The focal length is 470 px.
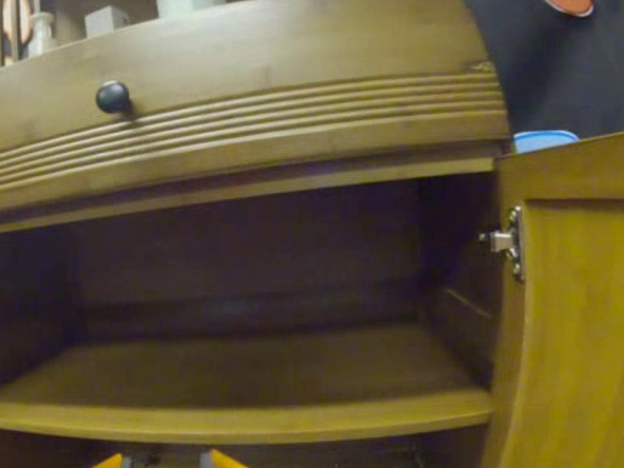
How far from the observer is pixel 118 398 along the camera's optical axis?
1.355 feet

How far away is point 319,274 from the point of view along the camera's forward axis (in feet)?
2.300

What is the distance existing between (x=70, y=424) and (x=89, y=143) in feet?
0.943

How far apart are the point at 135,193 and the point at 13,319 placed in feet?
1.095

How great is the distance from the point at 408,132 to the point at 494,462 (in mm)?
300

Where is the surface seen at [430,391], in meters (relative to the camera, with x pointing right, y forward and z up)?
(0.117, 0.393, -0.156)

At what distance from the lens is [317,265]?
70.2 centimetres

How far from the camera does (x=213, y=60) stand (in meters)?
0.313

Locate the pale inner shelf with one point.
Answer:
(242, 394)

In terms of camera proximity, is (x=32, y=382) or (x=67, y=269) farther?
(x=67, y=269)

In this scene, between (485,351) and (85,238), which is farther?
(85,238)

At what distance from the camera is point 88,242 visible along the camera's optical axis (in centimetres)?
70.7

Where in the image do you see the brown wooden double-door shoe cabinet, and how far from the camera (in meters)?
[192, 100], 0.312 meters

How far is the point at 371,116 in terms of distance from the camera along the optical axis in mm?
311

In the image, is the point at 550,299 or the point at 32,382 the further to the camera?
the point at 32,382

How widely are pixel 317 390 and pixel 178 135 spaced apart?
0.293 metres

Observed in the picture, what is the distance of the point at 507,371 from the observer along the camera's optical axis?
0.328m

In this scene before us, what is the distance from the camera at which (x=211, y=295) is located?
0.705 m

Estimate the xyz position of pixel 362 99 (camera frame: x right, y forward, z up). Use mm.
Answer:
(40, 312, 105)
